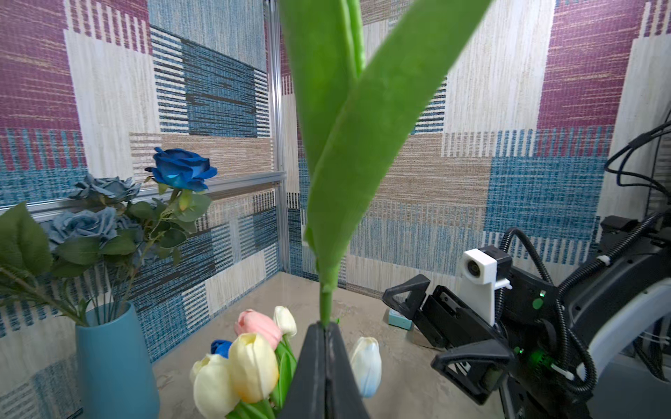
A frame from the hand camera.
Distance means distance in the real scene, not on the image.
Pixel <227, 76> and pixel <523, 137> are eighty-two centimetres apart.
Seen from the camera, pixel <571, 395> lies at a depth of thirty-two centimetres.
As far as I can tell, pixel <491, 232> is sixty-four centimetres from the camera.
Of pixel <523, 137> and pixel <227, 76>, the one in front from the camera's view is pixel <523, 137>.
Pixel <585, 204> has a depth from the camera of fifty-five centimetres.
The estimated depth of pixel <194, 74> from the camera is sixty-two centimetres.
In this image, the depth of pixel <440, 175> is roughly sixty-eight centimetres.
